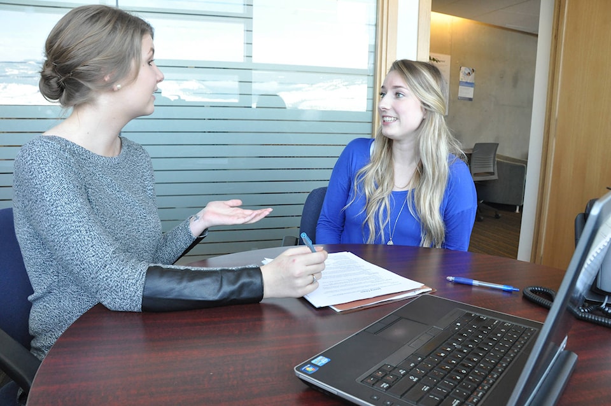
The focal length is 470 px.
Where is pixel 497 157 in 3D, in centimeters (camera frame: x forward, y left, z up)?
(803, -331, 79)

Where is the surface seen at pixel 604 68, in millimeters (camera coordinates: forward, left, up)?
(3236, -2079, 937)

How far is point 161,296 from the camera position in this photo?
0.98 meters

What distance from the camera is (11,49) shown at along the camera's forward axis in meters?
2.55

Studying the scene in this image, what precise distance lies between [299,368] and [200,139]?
7.75 feet

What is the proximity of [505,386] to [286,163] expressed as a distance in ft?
8.29

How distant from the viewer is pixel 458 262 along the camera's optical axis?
1413mm

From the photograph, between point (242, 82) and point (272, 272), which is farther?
point (242, 82)

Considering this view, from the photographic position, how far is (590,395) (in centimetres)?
69

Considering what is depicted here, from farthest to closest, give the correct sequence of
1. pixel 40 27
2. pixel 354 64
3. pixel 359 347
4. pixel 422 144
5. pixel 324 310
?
pixel 354 64 > pixel 40 27 > pixel 422 144 > pixel 324 310 > pixel 359 347

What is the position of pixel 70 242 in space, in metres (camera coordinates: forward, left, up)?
(1.01, 0.51, -0.09)

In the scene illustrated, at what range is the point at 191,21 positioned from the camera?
2.76 metres

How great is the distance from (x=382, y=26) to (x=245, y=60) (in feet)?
3.23

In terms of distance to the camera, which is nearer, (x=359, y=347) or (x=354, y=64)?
(x=359, y=347)

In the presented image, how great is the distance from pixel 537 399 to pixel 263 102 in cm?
259

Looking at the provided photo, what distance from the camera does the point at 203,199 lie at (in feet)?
9.75

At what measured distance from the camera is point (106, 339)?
873 mm

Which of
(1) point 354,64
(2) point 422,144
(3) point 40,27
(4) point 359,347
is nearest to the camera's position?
(4) point 359,347

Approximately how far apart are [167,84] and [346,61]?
1193 millimetres

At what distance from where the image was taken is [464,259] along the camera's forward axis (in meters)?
1.46

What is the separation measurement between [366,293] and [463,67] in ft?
26.1

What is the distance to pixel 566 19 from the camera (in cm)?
355

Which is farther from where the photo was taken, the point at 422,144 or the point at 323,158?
the point at 323,158
